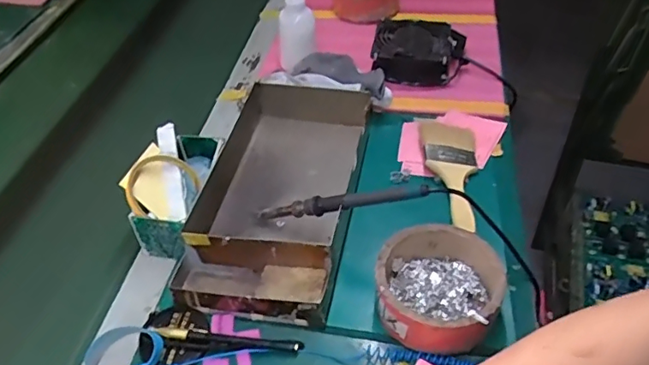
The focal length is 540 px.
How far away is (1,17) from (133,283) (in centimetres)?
104.2

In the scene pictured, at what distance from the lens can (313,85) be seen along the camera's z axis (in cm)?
75.1

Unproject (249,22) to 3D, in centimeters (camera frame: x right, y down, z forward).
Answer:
(-13.3, -28.3, 95.5)

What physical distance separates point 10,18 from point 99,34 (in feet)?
1.610

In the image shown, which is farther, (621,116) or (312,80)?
(621,116)

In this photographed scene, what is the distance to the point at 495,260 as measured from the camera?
0.530 metres

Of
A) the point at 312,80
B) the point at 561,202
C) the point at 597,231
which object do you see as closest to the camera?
the point at 312,80

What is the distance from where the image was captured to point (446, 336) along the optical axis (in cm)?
49.3

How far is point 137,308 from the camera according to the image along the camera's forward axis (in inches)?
22.64

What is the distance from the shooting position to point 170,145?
63.5cm

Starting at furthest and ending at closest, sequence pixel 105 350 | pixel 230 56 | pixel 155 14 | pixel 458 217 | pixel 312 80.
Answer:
pixel 155 14 → pixel 230 56 → pixel 312 80 → pixel 458 217 → pixel 105 350

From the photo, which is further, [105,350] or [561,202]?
[561,202]

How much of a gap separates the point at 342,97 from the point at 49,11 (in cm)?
69.9

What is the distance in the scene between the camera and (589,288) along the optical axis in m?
1.055

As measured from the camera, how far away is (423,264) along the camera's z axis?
1.919 ft

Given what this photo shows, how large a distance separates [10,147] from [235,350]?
0.455 meters

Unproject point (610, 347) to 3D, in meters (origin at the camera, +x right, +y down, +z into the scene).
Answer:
(0.192, 0.111, 0.361)

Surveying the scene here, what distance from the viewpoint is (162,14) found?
1.034 metres

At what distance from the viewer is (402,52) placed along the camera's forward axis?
0.820 metres

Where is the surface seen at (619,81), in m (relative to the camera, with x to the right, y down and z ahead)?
(0.526, -0.179, 0.960)

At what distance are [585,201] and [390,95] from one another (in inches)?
28.83

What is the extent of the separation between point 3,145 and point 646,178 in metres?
1.213

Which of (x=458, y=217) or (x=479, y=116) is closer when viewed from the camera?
(x=458, y=217)
